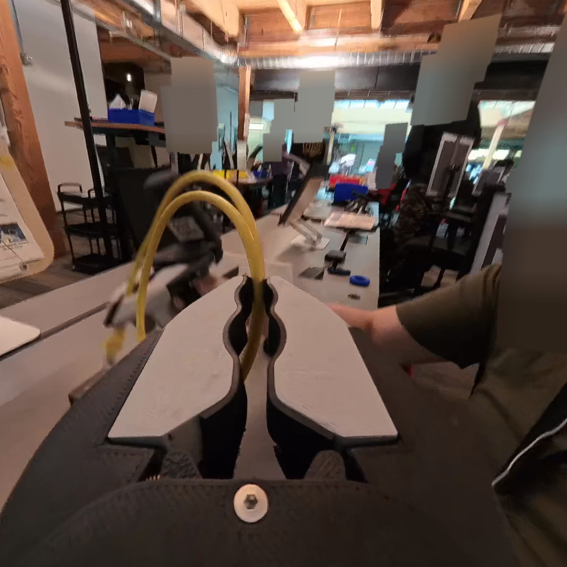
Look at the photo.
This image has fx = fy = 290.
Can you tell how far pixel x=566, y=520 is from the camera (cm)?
About 24.3 cm
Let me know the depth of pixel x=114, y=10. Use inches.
About 180.4 in
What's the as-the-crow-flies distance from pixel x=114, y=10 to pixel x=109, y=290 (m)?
About 6.143 m
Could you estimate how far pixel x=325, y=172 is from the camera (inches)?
About 58.1 in
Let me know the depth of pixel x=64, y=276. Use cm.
About 241.7 cm
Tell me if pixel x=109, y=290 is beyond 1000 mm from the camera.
No
